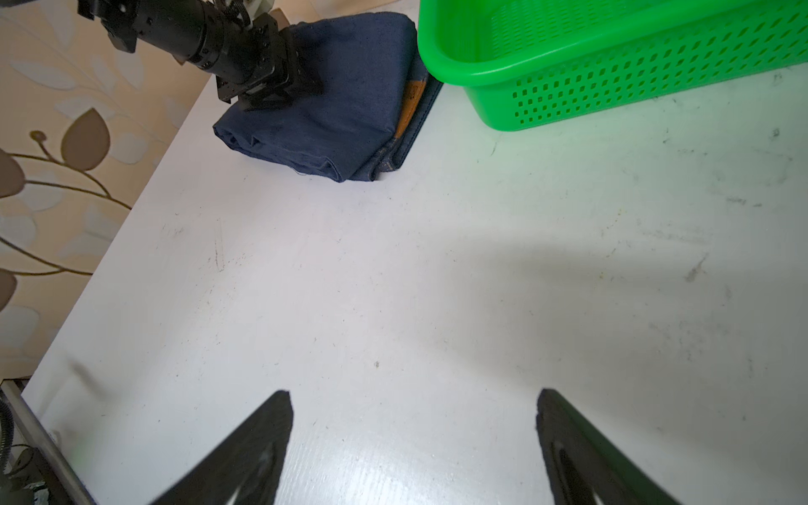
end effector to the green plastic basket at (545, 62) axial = 13.8 centimeters
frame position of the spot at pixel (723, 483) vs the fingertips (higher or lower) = lower
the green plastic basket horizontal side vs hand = right
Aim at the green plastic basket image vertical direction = up
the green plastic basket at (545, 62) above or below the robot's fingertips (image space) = above
